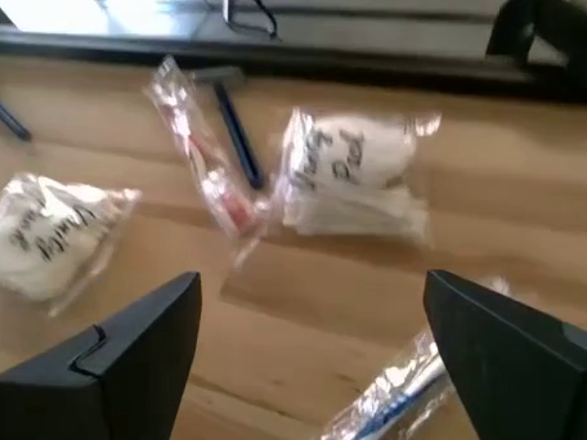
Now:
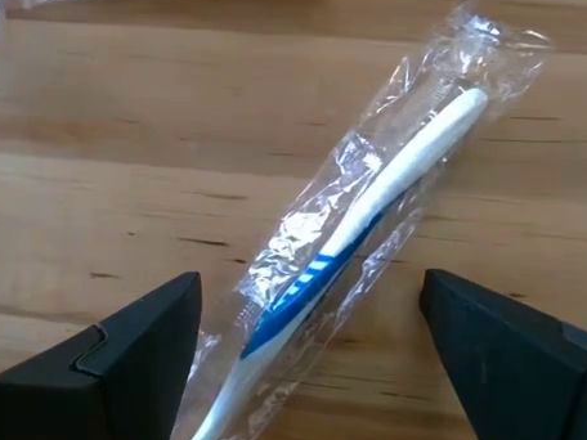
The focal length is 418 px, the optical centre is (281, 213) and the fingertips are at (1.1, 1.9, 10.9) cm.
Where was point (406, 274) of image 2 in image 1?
[449, 419]
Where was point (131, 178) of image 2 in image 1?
[302, 332]
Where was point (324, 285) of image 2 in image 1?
[402, 411]
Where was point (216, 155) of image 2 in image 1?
[351, 327]
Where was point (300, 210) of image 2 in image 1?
[395, 366]
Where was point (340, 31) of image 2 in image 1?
[422, 271]
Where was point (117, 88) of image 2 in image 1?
[303, 283]
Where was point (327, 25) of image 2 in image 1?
[415, 267]
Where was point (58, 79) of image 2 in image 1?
[274, 275]
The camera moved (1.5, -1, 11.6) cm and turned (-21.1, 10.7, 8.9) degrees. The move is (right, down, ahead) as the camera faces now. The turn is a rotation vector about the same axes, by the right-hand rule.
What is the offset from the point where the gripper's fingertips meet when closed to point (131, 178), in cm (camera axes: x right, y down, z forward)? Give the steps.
Match in image 1: (302, 332)
Lens distortion: small
With the camera's turn undone = (302, 332) rotated by (21.1, -10.7, -8.9) degrees = (229, 177)
Parallax in x = 229 - 131 = 98 px
Pixels from centre = 229 - 281 = -52 px
Depth = (focal length * move right - pixels from centre * move ahead) / parallax = (418 * 1.5 - (-52) * 11.6) / 98 = (627 - (-603.2)) / 98 = 1230.2 / 98 = 12.6 cm
Right of the camera = (x - centre x) * depth / focal length = (131 - 281) * 12.6 / 418 = -4.5 cm
Down from the camera = (y - centre y) * depth / focal length = (178 - 213) * 12.6 / 418 = -1.1 cm
Offset = (right, down, depth) - fingertips = (-4.5, -1.1, 12.6) - (1.1, 1.9, 10.9) = (-5.6, -3.0, 1.7) cm
Between the fingers? no
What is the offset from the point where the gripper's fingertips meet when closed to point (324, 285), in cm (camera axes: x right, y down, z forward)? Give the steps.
Match in image 1: (402, 411)
Lens distortion: small
With the camera's turn undone = (402, 411) rotated by (21.1, -10.7, -8.9) degrees = (328, 228)
Parallax in y = 228 - 285 = -57 px
Pixels from centre = 228 - 213 = 15 px
Depth = (focal length * move down - pixels from centre * move ahead) / parallax = (418 * (-1) - 15 * 11.6) / (-57) = (-418 - 174) / (-57) = -592 / (-57) = 10.4 cm
Right of the camera = (x - centre x) * depth / focal length = (324 - 281) * 10.4 / 418 = 1.1 cm
Down from the camera = (y - centre y) * depth / focal length = (285 - 213) * 10.4 / 418 = 1.8 cm
Offset = (right, down, depth) - fingertips = (1.1, 1.8, 10.4) - (1.1, 1.9, 10.9) = (0.0, -0.1, -0.5) cm
Between the fingers? yes
